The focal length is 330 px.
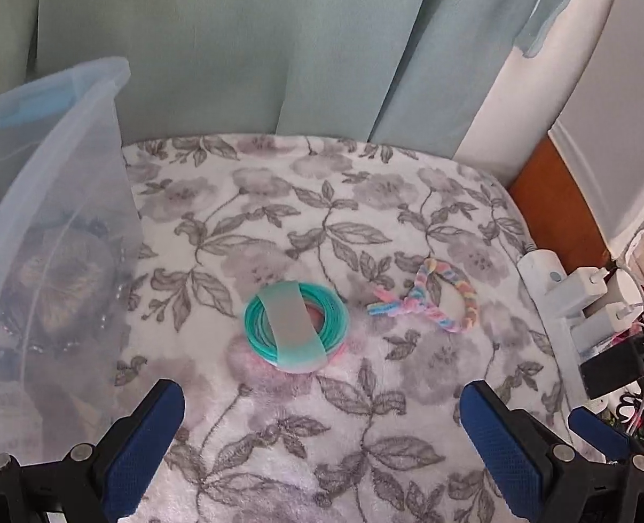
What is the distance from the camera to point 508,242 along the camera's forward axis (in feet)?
1.12

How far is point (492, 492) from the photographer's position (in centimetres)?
18.0

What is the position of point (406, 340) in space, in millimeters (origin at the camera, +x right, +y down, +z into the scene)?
(67, 62, 251)

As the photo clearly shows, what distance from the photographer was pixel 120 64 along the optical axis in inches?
5.91

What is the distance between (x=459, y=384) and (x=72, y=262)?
280 mm

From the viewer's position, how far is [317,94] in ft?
1.02

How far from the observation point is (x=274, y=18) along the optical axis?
242mm

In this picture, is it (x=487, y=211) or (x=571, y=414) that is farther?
(x=487, y=211)

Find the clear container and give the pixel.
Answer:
[17, 221]

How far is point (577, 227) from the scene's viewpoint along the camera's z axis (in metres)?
0.29

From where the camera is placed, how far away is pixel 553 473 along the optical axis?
52 mm

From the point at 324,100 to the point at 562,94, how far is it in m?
0.32

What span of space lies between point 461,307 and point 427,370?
0.07 metres

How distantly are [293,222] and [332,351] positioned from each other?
139mm

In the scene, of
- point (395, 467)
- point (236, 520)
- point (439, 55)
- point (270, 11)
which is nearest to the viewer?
point (236, 520)

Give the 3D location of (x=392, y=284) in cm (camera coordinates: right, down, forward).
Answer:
(6.1, 1.9, 28.0)

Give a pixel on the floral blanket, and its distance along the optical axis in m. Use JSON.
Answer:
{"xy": [322, 456], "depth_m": 0.190}

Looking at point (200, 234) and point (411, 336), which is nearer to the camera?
point (411, 336)

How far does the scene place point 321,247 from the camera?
0.957 ft
